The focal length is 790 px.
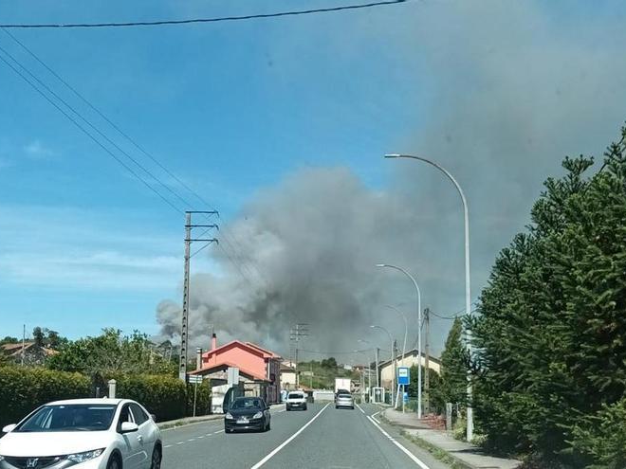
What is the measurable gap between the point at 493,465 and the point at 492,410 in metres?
2.40

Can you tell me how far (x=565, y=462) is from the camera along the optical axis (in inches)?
601

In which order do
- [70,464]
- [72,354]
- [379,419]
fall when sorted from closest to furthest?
[70,464], [379,419], [72,354]

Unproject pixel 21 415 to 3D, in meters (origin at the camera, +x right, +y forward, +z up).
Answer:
(-9.03, 24.10, -5.61)

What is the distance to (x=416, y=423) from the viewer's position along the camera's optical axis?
4493cm

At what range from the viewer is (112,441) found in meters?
11.2

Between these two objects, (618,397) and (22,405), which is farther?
(22,405)

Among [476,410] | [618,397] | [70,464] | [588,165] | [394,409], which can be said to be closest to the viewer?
[70,464]

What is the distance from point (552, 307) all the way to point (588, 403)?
2.31 meters

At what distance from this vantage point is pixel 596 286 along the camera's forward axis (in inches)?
463

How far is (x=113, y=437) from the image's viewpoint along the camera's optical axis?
1132cm

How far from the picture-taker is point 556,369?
44.0 feet

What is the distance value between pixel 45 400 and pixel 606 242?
2034cm

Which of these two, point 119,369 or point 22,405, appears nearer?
point 22,405

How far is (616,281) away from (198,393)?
44.5m

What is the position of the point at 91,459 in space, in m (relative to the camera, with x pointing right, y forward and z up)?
(-3.00, 10.57, -3.04)

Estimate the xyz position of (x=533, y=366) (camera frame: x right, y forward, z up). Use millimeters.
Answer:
(4227, 15329, -2531)

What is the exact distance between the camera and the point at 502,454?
21059mm

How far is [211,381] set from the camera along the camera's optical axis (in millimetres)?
69633

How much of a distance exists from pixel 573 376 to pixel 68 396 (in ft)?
68.0

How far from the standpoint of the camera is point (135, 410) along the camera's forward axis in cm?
1325

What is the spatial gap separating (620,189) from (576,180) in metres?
5.53

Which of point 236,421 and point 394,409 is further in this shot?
point 394,409
